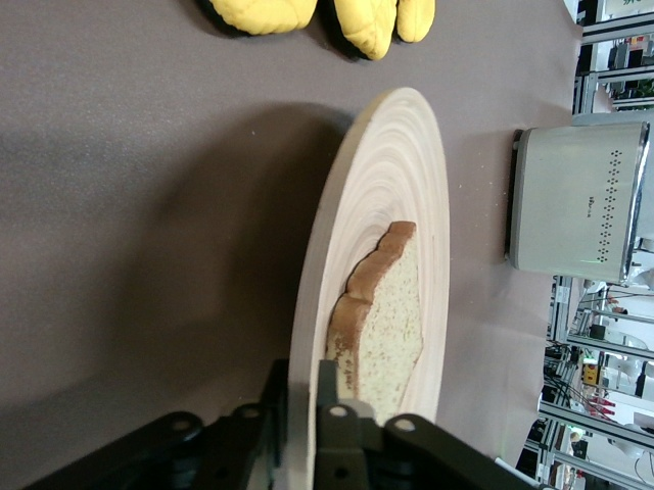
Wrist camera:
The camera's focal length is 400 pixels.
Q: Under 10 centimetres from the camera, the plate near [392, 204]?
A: No.
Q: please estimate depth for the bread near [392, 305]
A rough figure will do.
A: 24 centimetres.
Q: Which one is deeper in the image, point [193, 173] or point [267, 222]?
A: Point [267, 222].
